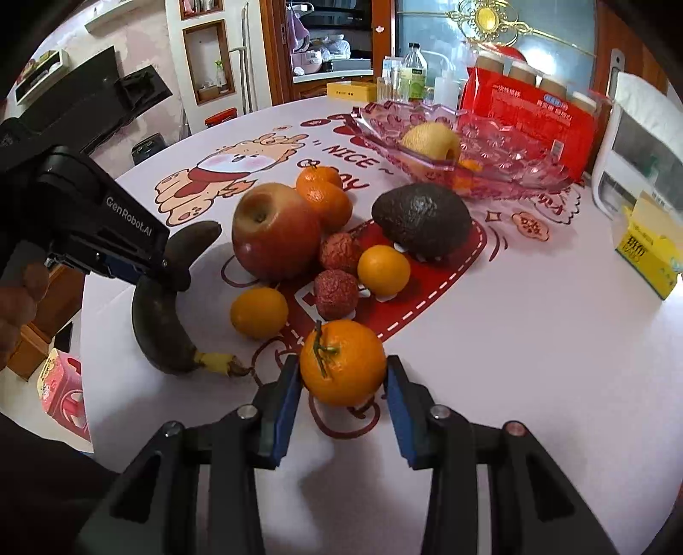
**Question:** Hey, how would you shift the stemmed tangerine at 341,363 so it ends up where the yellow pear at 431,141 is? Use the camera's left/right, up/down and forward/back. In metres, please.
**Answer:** Right: 0.092 m, then up: 0.186 m, then forward: 0.117 m

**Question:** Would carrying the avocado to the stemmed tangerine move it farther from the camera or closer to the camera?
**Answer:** Closer

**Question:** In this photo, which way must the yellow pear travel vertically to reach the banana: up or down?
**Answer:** Down

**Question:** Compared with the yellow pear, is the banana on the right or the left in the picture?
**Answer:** Left

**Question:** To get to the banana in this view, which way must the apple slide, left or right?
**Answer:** Left

